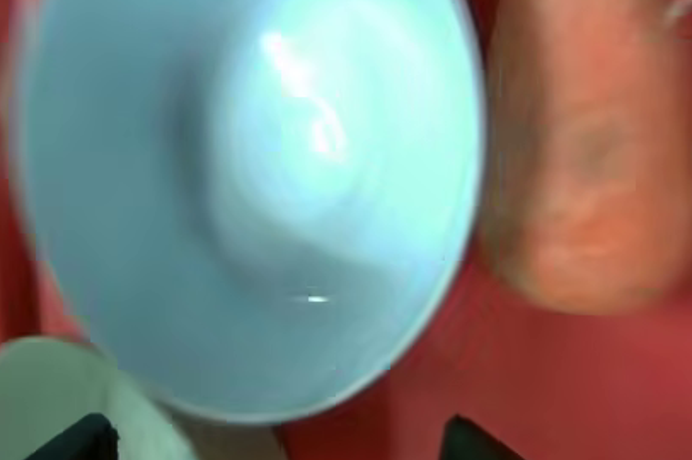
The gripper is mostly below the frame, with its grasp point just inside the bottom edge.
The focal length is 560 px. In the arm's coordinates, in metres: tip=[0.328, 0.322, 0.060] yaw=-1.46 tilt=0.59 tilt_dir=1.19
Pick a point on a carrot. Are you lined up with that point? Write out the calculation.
Carrot: at (593, 198)
Where the gripper would land: (333, 391)
Gap right in the picture: about 0.044 m
Gap up in the picture: about 0.041 m
Picture right, in the arm's axes = (cos(yaw), sin(yaw)) = (cos(-1.46), sin(-1.46)) = (0.111, -0.994)
Picture up, in the arm's axes = (-sin(yaw), cos(yaw)) = (0.994, 0.111)
Move = gap right * picture right + gap up * picture up = 0.044 * (0.111, -0.994) + 0.041 * (0.994, 0.111) = (0.046, -0.039) m
Target = tip + move = (0.328, 0.322) + (0.046, -0.039) = (0.374, 0.283) m
Distance to move = sqrt(0.046^2 + (-0.039)^2) = 0.060 m
Lined up (within 0.02 m)? 0.060 >= 0.02, so no
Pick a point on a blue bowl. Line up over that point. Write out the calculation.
Blue bowl: at (253, 106)
Where the gripper would land: (333, 391)
Gap right in the picture: about -0.042 m
Gap up in the picture: about 0.062 m
Picture right, in the arm's axes = (cos(yaw), sin(yaw)) = (cos(-1.46), sin(-1.46)) = (0.111, -0.994)
Picture up, in the arm's axes = (-sin(yaw), cos(yaw)) = (0.994, 0.111)
Move = gap right * picture right + gap up * picture up = -0.042 * (0.111, -0.994) + 0.062 * (0.994, 0.111) = (0.057, 0.049) m
Target = tip + move = (0.328, 0.322) + (0.057, 0.049) = (0.385, 0.371) m
Distance to move = sqrt(0.057^2 + 0.049^2) = 0.075 m
Lined up to begin with (within 0.02 m)? 0.075 >= 0.02, so no
